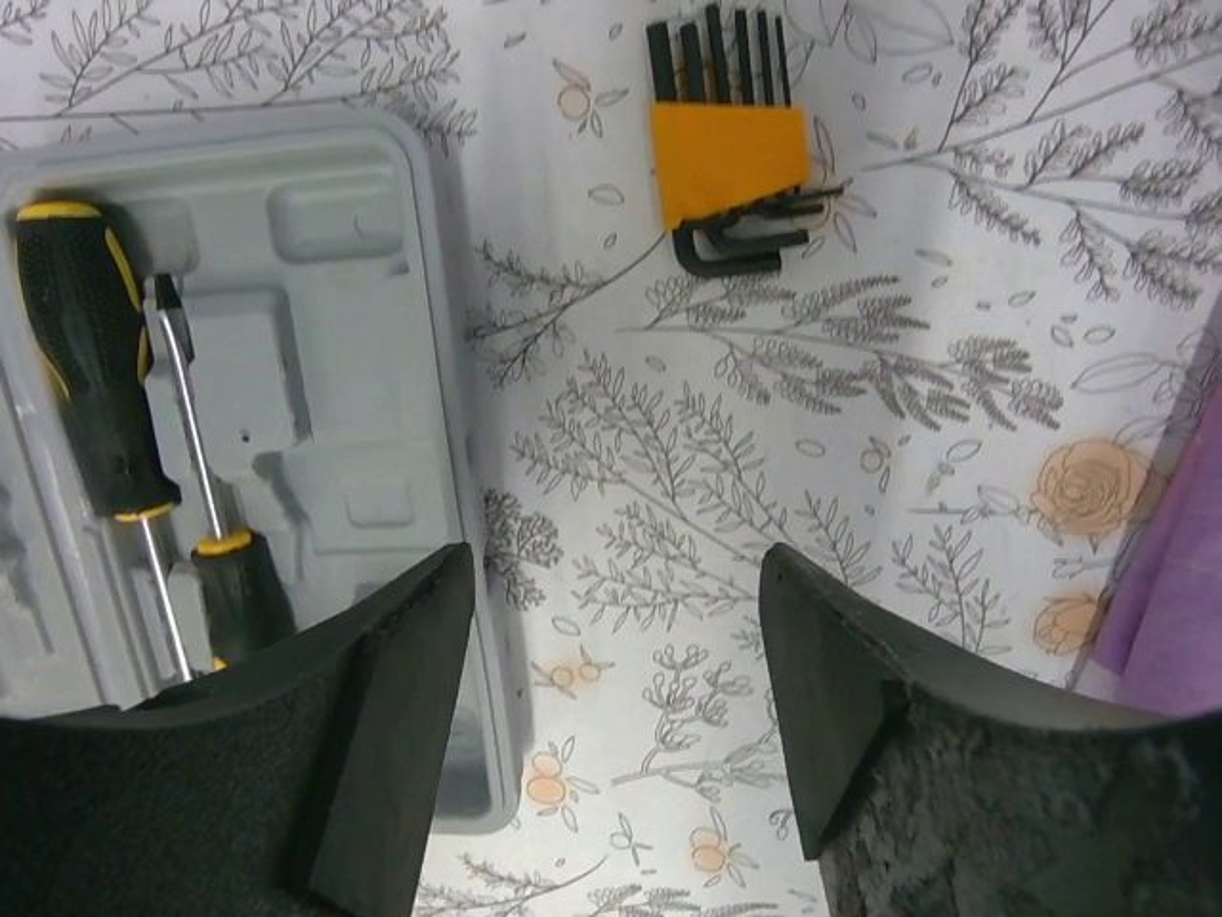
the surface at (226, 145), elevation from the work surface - 2 cm
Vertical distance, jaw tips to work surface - 6 cm
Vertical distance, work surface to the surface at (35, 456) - 2 cm
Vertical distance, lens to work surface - 20 cm
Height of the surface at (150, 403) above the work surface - 2 cm
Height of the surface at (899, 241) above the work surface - 0 cm
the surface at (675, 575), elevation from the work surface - 0 cm
